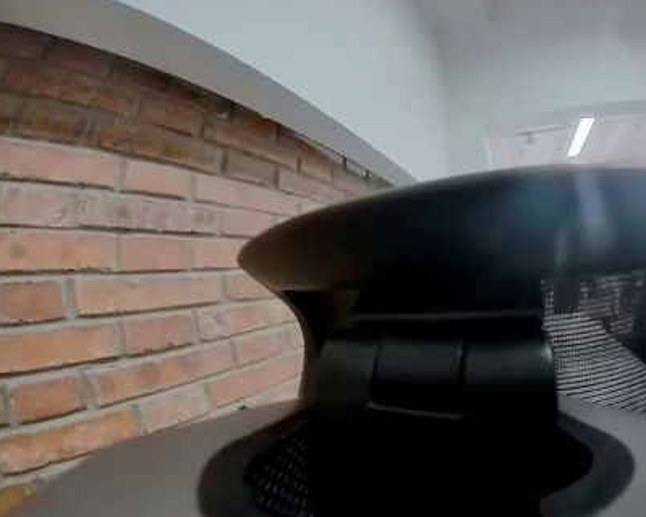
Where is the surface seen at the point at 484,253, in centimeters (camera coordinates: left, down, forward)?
(-4.0, -0.2, 5.1)

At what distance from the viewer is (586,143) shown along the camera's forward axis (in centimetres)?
200.1

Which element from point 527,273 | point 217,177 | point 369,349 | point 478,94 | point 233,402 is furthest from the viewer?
point 478,94

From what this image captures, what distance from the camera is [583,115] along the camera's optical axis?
893 millimetres

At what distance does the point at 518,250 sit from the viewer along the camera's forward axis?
0.046 m

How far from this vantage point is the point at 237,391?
41.4 centimetres

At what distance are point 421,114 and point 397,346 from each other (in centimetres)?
115.5

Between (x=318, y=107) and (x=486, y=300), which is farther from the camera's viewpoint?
(x=318, y=107)

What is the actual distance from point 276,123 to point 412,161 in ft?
1.563

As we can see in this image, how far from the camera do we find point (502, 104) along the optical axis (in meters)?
1.173

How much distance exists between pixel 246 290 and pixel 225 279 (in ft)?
0.149

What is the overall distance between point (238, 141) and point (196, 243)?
21.8 centimetres

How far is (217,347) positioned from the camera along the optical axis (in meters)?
0.411

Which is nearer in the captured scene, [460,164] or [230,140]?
[230,140]

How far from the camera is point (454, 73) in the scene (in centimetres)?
138.4

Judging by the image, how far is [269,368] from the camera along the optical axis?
47.0 cm

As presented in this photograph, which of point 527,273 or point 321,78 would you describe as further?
point 321,78

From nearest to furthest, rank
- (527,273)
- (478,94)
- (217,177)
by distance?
(527,273), (217,177), (478,94)

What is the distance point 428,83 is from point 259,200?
1.188m

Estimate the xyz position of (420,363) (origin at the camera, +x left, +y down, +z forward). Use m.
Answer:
(-0.026, 0.030, 0.061)

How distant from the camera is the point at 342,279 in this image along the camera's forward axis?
0.268 ft

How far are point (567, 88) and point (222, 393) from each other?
220.6cm

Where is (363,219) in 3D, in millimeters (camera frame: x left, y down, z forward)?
(-11, -11, 69)
